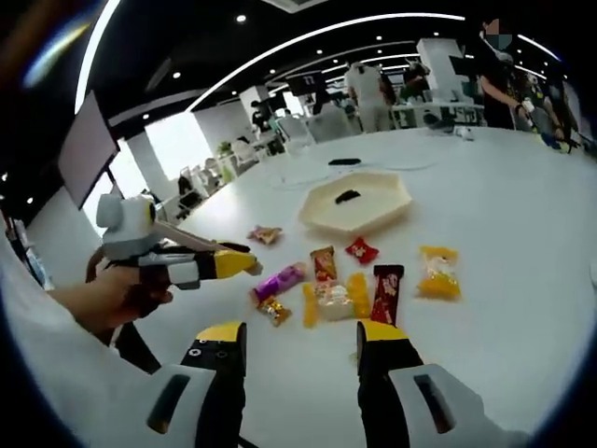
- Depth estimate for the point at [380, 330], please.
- 9cm
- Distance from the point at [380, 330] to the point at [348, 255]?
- 19cm
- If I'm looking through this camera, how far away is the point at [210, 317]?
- 25cm
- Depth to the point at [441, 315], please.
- 15cm
